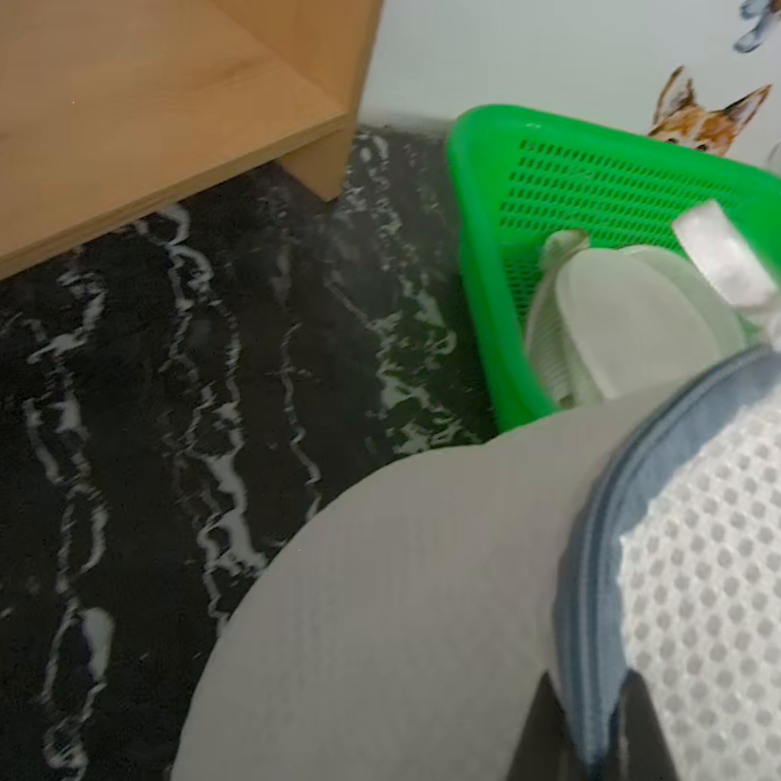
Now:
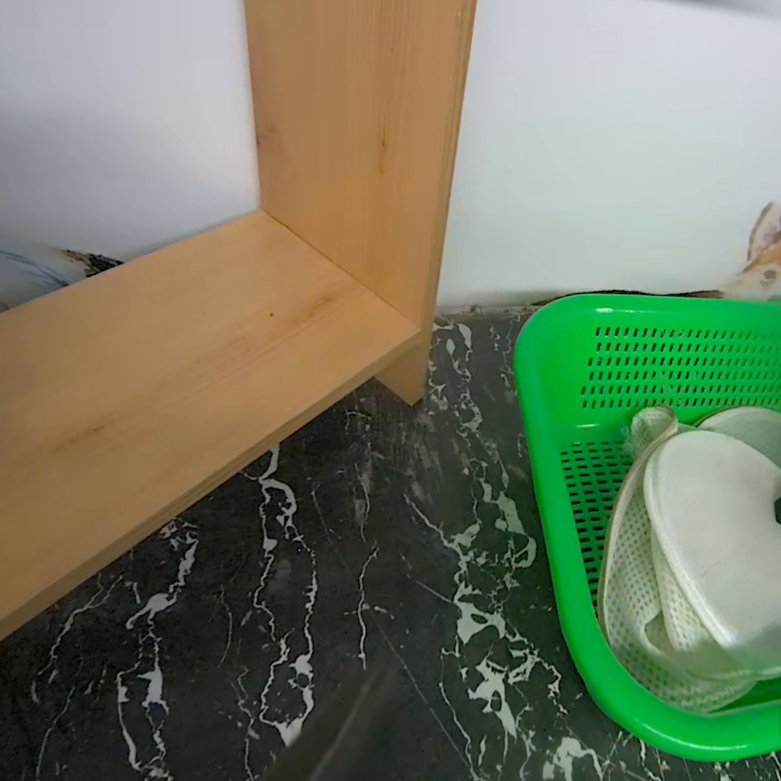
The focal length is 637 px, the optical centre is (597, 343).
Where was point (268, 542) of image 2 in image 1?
[183, 302]
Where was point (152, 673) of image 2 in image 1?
[65, 403]
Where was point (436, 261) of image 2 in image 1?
[368, 46]
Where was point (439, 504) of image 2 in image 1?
[359, 292]
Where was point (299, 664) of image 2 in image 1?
[225, 410]
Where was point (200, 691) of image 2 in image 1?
[120, 423]
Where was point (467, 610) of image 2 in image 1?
[391, 383]
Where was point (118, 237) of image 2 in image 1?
out of view
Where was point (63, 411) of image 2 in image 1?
out of view
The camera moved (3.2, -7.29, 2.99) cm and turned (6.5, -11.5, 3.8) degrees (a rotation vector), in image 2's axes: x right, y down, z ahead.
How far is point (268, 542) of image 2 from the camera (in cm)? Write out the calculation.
Same point in image 1: (183, 302)
Lens distortion: small, but non-square pixels can throw off triangulation
Depth ≈ 36.7 cm
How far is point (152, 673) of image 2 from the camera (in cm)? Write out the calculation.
Same point in image 1: (65, 403)
Lens distortion: small, but non-square pixels can throw off triangulation
Depth ≈ 30.9 cm
